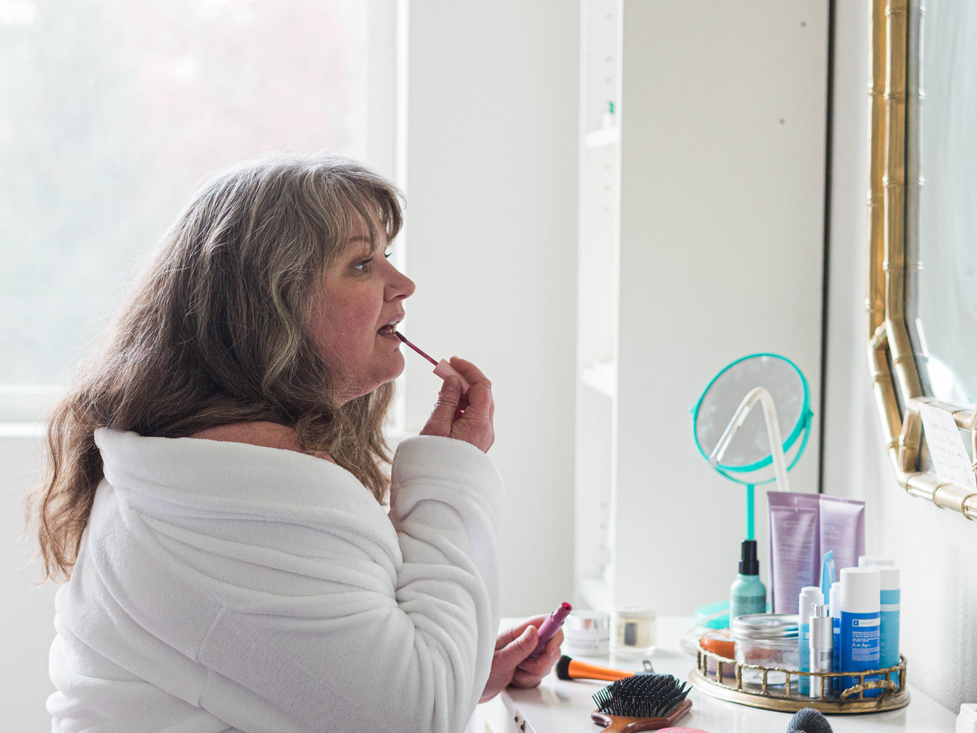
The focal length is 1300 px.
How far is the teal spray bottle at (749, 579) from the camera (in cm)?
152.6
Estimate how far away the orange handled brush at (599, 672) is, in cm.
149.6
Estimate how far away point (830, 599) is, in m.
1.43
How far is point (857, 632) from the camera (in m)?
1.32
